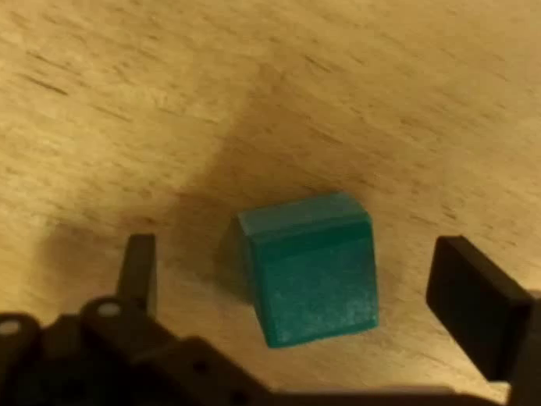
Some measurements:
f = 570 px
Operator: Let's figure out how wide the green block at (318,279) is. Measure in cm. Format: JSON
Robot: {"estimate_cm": 3.5}
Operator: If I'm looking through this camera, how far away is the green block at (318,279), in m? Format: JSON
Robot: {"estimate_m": 0.155}
